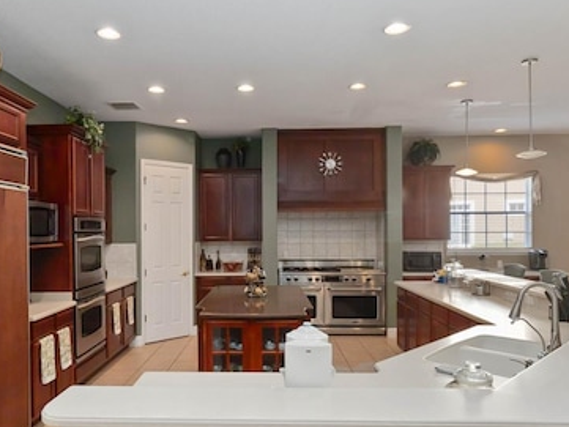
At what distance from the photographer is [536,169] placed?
7260mm

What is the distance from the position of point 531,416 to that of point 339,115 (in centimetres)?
496

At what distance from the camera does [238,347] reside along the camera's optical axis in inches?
138

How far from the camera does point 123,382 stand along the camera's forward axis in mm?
4209

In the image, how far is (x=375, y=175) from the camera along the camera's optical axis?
645cm

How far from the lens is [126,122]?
5.82m

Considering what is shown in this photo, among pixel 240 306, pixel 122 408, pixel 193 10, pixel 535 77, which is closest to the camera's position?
pixel 122 408

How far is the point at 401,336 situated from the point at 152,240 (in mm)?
3246

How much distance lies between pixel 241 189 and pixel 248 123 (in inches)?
40.8

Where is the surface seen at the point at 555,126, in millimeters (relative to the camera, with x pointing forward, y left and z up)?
(6760, -3647, 1139)

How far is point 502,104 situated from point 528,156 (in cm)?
94

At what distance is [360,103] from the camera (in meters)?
5.21

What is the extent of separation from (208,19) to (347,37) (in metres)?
0.97

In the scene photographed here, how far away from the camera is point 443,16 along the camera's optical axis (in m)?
3.17

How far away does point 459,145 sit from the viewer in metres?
7.30

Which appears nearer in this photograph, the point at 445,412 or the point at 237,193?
the point at 445,412

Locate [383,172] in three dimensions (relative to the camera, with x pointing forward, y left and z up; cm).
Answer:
(645, -130, 52)

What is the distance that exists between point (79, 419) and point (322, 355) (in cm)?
66

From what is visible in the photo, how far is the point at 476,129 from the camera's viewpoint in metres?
6.90

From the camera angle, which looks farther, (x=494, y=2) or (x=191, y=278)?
(x=191, y=278)

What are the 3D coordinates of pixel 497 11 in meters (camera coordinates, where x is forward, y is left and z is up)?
(3.13, -1.30, 1.23)

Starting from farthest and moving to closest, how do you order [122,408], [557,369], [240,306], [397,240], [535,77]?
[397,240] > [535,77] > [240,306] > [557,369] > [122,408]
